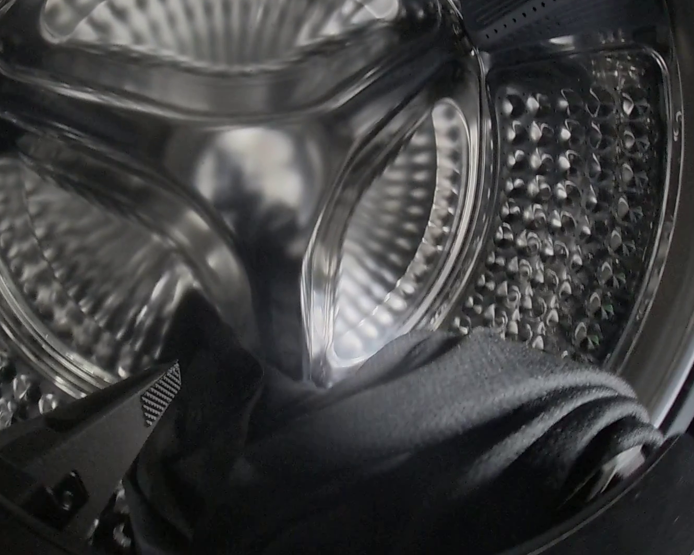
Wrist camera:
From where the picture was taken, point [494, 45] is about 16.9 cm away.
From where the picture was taken, point [174, 234] is about 14.2 cm away.
From where the picture was taken, point [155, 43] is about 9.4 cm away.
From where the picture was taken, point [255, 105] is about 12.9 cm away.
From where the picture was taken, point [337, 258] is about 19.9 cm away.
From where the picture was taken, point [246, 68] is about 12.0 cm away.
The z-distance from the camera to point [138, 12] is 8.2 cm.
